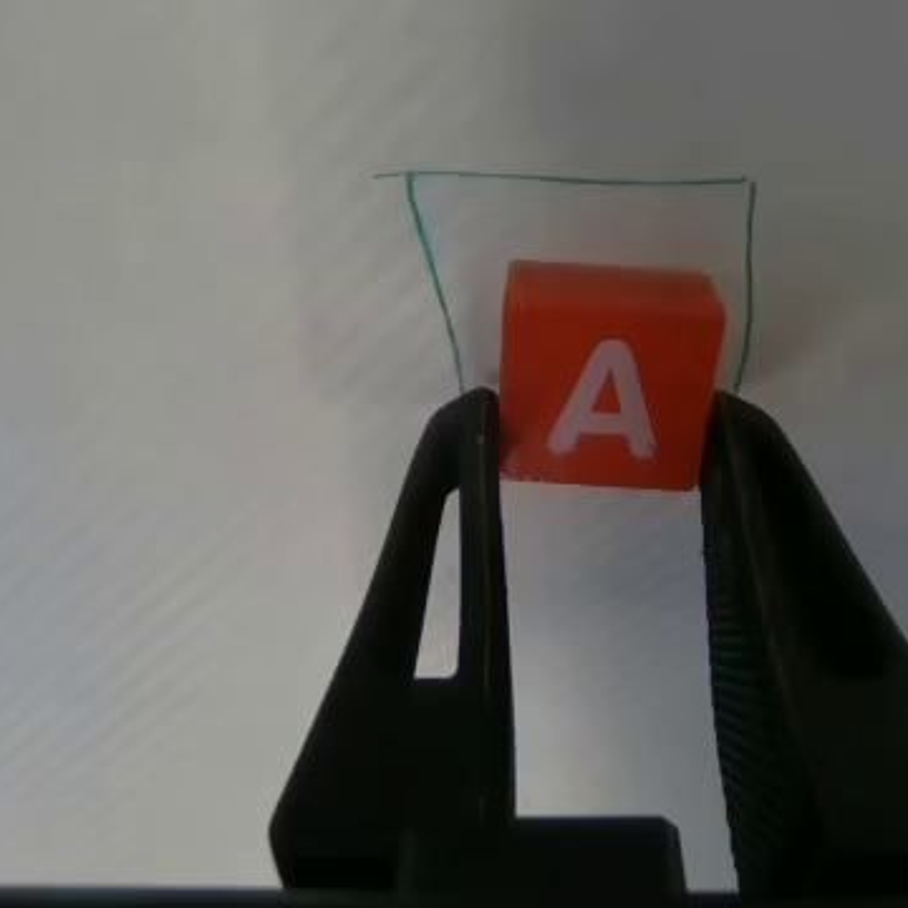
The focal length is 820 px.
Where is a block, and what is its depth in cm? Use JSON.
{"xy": [609, 329], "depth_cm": 10.6}
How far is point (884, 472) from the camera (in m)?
0.134
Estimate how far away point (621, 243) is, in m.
0.117
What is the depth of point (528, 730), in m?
0.166
